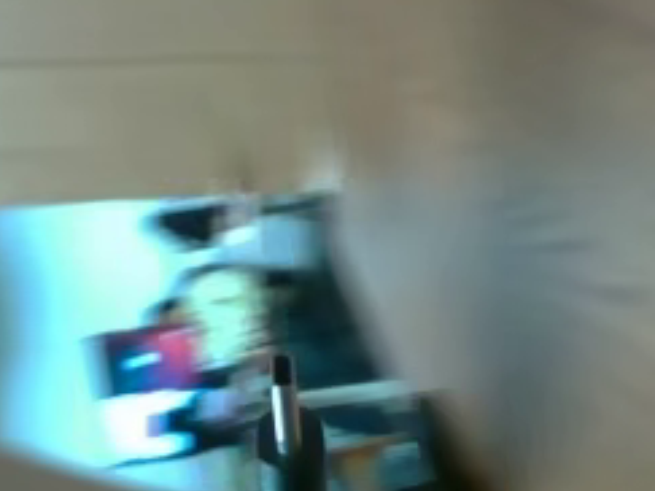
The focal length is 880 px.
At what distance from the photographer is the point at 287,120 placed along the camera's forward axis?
90.9 centimetres

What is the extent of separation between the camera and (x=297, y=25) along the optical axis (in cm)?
87.0

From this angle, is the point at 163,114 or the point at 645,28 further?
the point at 163,114

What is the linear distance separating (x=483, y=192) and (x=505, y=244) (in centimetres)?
3.1

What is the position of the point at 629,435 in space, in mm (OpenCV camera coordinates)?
(104, 65, 296)

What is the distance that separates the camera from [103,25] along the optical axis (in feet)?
2.755

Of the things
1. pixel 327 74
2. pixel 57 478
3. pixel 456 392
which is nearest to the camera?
pixel 57 478

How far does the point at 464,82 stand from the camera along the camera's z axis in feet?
1.407

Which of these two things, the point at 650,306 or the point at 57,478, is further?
the point at 57,478

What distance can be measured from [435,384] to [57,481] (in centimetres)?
22.5

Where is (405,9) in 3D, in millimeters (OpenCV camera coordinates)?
(45, -135, 516)

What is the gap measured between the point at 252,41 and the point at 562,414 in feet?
2.002

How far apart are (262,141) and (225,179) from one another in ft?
0.185

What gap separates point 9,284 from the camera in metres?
3.076

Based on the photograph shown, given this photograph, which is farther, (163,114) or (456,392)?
(163,114)

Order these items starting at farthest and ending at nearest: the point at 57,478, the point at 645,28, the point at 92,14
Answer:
the point at 92,14 → the point at 57,478 → the point at 645,28

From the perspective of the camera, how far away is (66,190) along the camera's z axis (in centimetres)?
89.9

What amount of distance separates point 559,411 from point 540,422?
0.067 feet

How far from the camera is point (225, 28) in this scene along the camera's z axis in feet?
2.818

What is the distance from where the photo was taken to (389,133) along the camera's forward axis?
1.866 feet

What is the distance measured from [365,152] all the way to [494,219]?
0.246 meters

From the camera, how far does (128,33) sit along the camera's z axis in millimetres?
847

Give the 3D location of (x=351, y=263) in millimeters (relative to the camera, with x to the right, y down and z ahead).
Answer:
(20, 15, 718)
